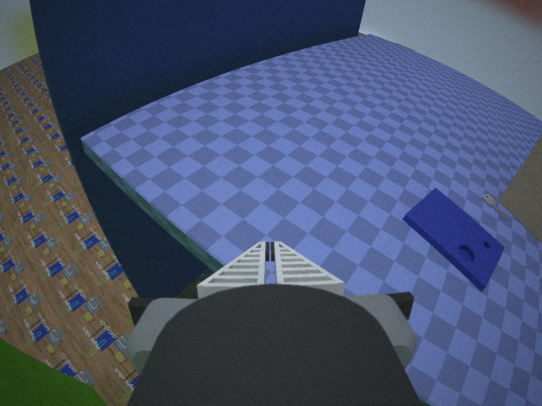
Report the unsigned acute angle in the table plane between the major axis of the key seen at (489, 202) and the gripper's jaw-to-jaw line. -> ~72°
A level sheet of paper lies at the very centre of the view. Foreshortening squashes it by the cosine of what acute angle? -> ~44°
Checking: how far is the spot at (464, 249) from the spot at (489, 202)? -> ~12.3 cm
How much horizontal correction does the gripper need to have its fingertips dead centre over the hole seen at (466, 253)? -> ~22.0 cm
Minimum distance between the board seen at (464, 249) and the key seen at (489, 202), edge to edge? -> ~6.5 cm
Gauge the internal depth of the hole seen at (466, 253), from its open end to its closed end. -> ~0.7 cm
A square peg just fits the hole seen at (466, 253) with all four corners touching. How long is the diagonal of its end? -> ~2.3 cm
